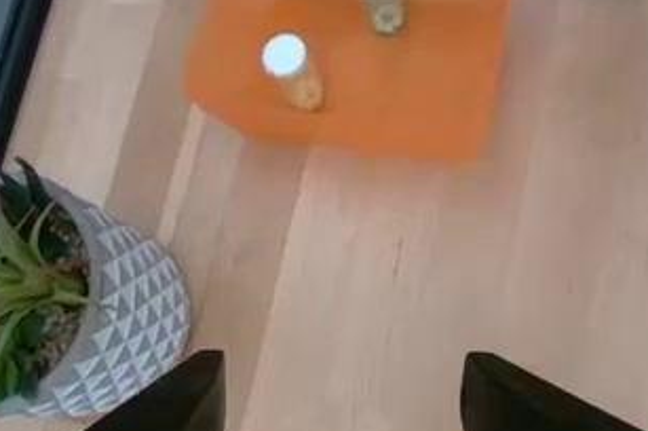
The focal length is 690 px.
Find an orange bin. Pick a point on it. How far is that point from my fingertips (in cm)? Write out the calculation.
Where the fingertips would meet: at (343, 394), depth ≈ 11.0 cm
Orange bin: at (412, 81), depth ≈ 45.3 cm
Ahead = object depth - fingertip depth = 45.3 - 11.0 = 34.3 cm
Right of the fingertips ≈ 7.8 cm
Down from the fingertips ≈ -14.7 cm
Total distance = √(ahead² + right² + down²) = √(34.3² + 7.8² + (-14.7)²) = 38.1 cm
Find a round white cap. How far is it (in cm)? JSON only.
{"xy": [286, 49], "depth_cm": 41.1}
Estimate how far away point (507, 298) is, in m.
0.409
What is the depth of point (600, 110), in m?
0.416
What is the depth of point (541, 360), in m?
0.397
